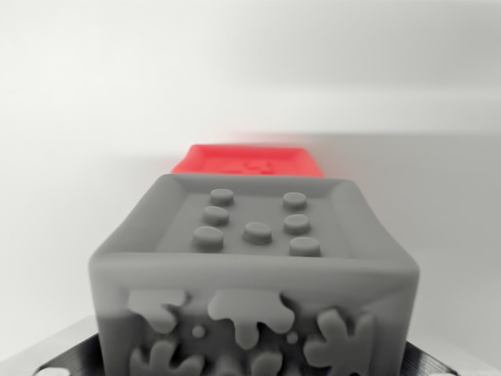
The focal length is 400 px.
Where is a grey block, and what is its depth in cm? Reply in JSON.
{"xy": [290, 274], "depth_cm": 6.9}
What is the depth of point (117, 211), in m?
0.190
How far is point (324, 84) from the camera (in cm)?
17.3
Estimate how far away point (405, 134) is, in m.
0.179
